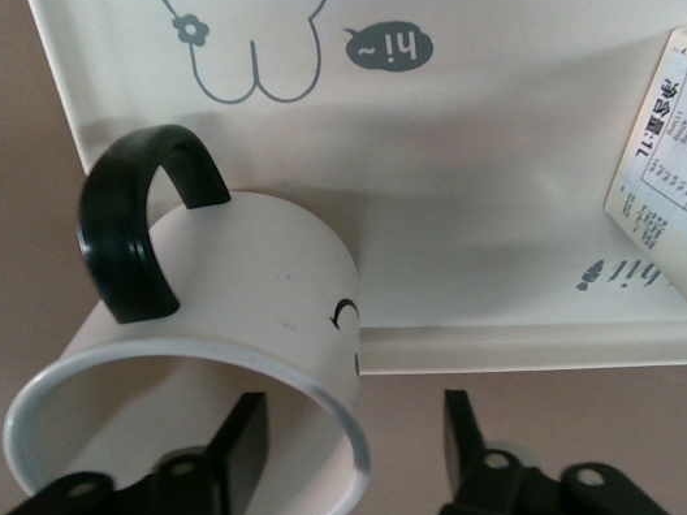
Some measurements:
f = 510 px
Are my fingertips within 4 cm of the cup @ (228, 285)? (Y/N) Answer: N
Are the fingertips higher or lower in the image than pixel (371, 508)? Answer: higher
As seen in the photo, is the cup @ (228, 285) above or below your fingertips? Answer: above
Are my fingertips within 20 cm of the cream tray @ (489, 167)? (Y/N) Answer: Y
